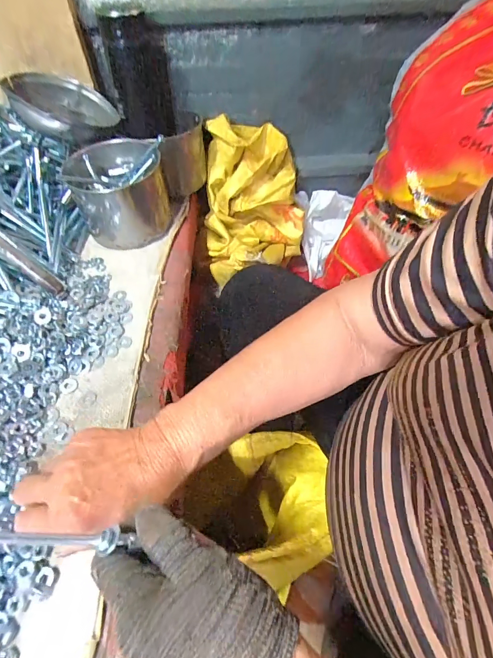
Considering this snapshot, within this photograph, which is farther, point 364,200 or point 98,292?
point 364,200

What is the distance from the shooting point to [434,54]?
48.9 cm

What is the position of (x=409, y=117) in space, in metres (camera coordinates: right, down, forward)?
(0.215, -0.276, 0.492)

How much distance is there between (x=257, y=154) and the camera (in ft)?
2.016

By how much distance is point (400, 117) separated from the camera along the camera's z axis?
0.508 m

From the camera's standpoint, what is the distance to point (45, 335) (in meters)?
0.381

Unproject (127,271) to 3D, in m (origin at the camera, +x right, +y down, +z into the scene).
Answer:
(-0.168, -0.078, 0.487)

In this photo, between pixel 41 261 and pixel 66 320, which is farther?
pixel 41 261

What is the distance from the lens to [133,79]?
50.4 centimetres

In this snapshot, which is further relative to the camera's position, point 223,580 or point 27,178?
point 27,178

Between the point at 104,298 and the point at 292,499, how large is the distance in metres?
0.360

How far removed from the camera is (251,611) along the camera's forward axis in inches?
6.86

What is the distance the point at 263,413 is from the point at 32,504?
7.51 inches

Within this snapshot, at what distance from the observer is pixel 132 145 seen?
51.7 cm

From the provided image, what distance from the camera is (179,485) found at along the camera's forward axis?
0.845 ft

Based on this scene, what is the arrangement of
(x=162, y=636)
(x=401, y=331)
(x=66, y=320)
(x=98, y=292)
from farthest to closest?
(x=98, y=292) > (x=66, y=320) > (x=401, y=331) > (x=162, y=636)

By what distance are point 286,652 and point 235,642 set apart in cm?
3.0

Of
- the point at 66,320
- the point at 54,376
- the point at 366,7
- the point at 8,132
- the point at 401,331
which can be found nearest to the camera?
the point at 401,331

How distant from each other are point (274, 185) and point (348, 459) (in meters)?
0.468

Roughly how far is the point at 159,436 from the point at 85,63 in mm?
553

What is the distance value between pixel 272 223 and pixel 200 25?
296 mm

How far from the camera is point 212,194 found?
0.637 metres

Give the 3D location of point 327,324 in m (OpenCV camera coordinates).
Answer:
(0.073, -0.003, 0.319)
